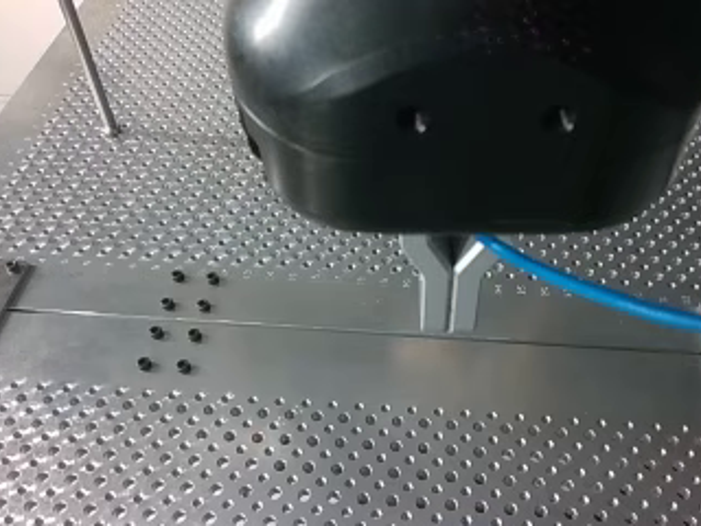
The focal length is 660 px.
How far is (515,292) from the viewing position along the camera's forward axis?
0.564 m

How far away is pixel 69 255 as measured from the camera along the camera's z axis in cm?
61.0

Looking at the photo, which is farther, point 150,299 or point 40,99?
point 40,99

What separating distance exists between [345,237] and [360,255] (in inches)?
1.02

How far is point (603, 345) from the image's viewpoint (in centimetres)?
52.4

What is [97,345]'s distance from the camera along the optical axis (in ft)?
1.783

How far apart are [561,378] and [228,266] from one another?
11.75 inches

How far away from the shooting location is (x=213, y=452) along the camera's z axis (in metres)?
0.476

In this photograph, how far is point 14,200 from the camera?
0.661 metres

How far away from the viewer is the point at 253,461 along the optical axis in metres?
0.474

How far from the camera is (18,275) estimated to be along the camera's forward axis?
592 millimetres

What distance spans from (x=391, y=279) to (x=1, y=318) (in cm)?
31.9

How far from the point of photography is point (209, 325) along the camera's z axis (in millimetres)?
553

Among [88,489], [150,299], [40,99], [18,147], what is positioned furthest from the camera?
[40,99]

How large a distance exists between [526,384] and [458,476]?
0.309 feet

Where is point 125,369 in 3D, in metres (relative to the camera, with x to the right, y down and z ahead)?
(-0.173, 0.082, 0.527)

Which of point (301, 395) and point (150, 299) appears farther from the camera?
point (150, 299)

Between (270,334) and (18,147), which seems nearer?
(270,334)

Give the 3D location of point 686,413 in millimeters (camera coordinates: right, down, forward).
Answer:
(252, 112, 481)

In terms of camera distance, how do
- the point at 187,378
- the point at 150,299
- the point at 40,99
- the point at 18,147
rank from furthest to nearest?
the point at 40,99
the point at 18,147
the point at 150,299
the point at 187,378

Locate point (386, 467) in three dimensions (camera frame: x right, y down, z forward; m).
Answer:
(0.025, 0.144, 0.463)

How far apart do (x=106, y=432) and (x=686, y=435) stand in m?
0.421

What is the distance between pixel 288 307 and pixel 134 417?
144 millimetres
